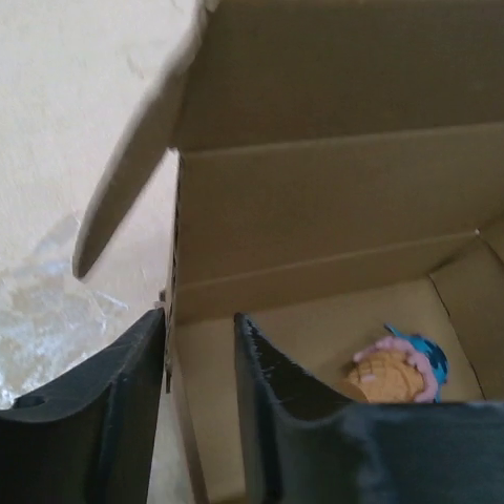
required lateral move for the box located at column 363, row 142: right
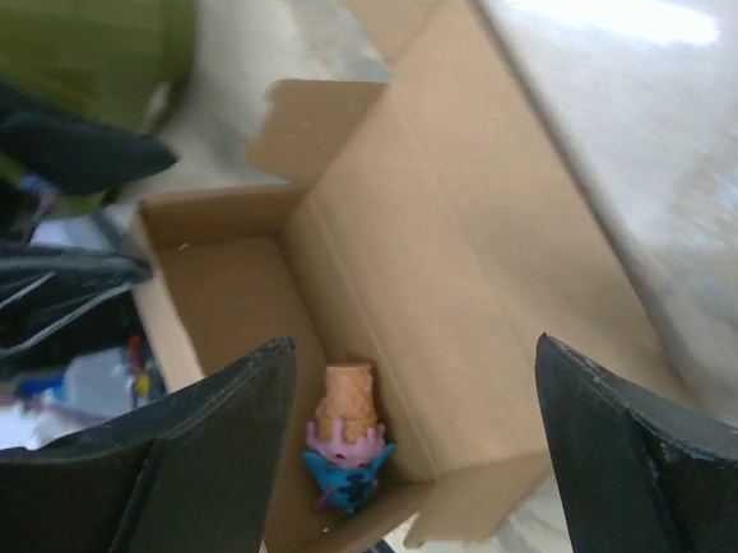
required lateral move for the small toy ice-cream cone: left
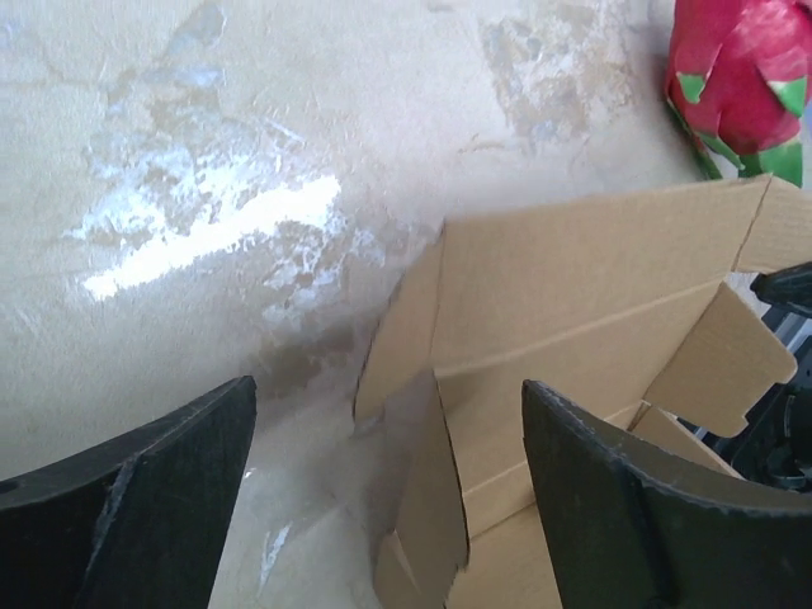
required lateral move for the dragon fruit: right
